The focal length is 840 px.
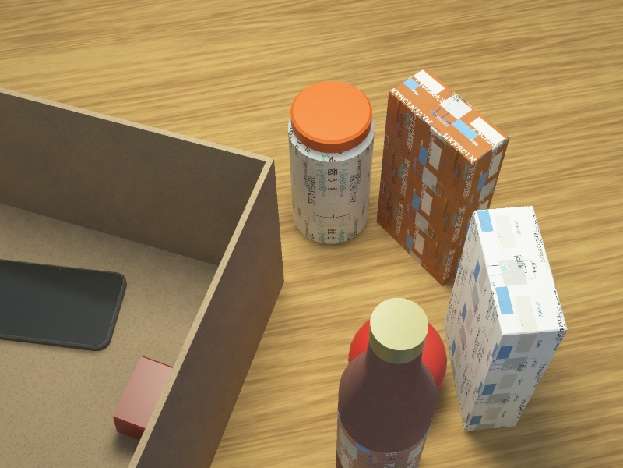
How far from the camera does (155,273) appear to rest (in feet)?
2.347

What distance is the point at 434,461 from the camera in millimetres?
628

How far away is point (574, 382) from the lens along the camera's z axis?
661 mm

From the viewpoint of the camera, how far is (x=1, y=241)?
0.735 meters

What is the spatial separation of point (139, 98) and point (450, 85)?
30.7 cm

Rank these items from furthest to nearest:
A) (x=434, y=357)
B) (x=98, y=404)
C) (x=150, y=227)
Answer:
(x=150, y=227) > (x=98, y=404) > (x=434, y=357)

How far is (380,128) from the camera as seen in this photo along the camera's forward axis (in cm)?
80.2

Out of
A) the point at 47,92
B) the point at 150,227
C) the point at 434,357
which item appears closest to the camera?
the point at 434,357

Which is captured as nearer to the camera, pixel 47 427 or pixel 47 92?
pixel 47 427

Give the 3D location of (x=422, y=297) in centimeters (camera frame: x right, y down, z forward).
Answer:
(9.3, 5.3, 70.3)

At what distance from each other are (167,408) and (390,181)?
11.04 inches

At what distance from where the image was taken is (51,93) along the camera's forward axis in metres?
0.831

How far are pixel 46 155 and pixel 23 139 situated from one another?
2.1 centimetres

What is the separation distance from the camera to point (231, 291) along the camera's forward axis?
0.554 m

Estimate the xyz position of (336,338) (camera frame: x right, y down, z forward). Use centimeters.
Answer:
(2.1, 8.5, 68.3)

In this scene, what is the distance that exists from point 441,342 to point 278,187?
0.226 meters

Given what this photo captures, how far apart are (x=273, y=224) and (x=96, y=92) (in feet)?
1.018

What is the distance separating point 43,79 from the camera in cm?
84.1

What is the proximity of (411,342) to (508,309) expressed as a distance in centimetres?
10.7

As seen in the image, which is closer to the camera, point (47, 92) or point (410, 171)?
point (410, 171)

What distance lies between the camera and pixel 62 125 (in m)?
0.615

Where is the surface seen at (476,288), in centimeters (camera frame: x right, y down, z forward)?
(10.9, 3.6, 55.9)
